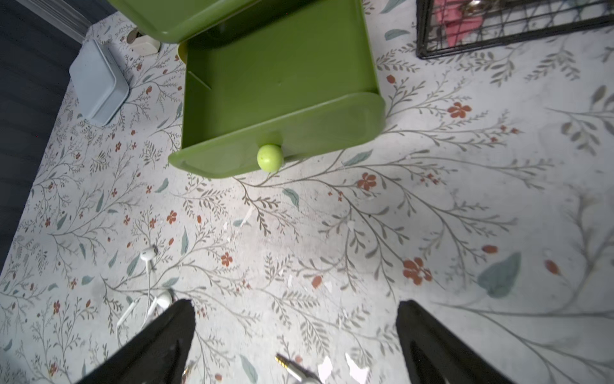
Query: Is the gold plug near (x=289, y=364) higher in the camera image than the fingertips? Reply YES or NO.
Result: NO
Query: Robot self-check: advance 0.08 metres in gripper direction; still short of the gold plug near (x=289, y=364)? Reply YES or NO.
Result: NO
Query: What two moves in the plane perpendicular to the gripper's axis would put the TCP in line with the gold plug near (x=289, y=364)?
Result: 0.008 metres left, 0.118 metres down
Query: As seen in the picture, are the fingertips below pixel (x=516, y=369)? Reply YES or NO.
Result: NO
